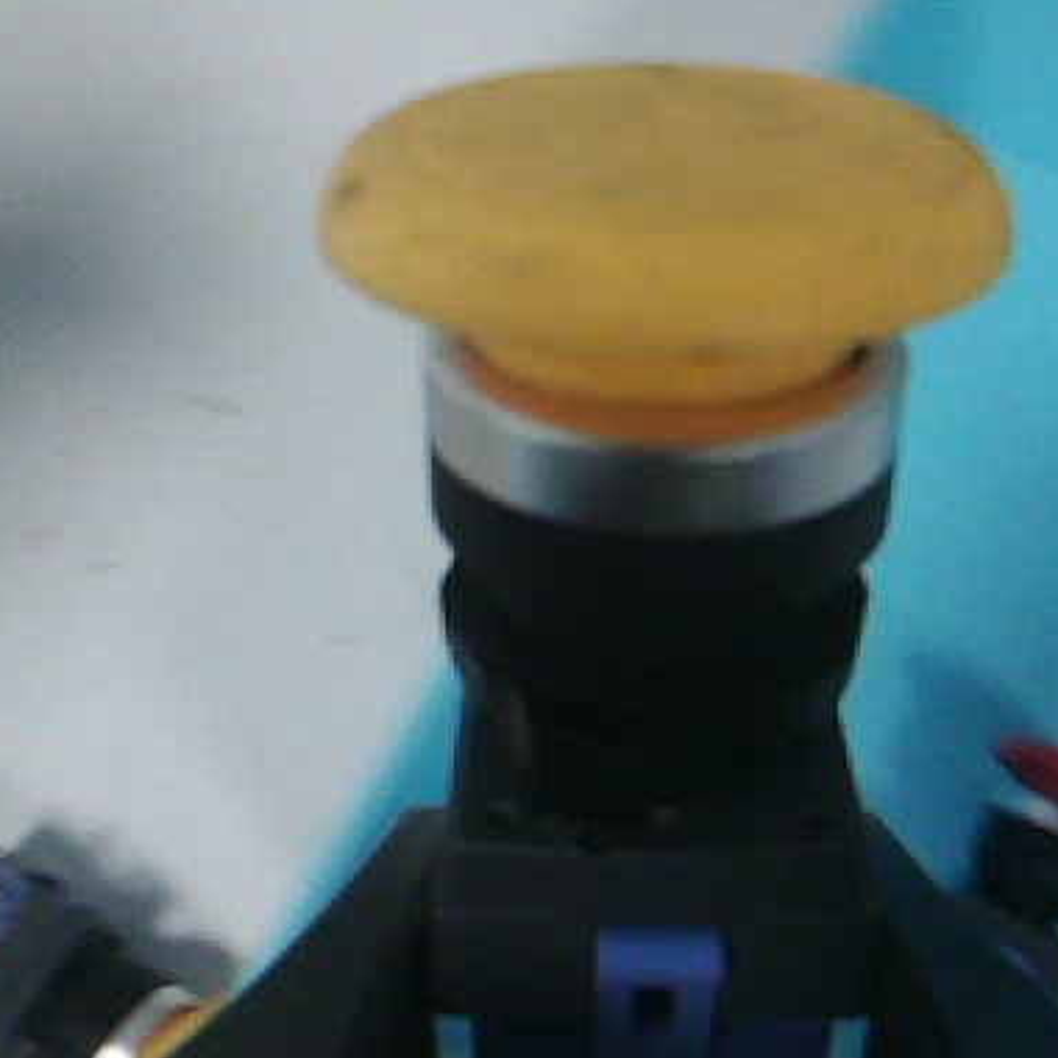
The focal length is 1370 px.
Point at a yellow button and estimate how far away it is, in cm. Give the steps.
Pixel: (638, 235)
Edges: (324, 236), (1009, 236)
Size in pixels = 1009 − 324 = 685 px
Physical size ≈ 4.1 cm
Distance from the camera = focal length × physical size / size in pixels = 1370 × 4.1 / 685 = 8.2 cm
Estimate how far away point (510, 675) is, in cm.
8.8
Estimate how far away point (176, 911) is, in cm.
33.8
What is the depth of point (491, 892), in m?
0.090
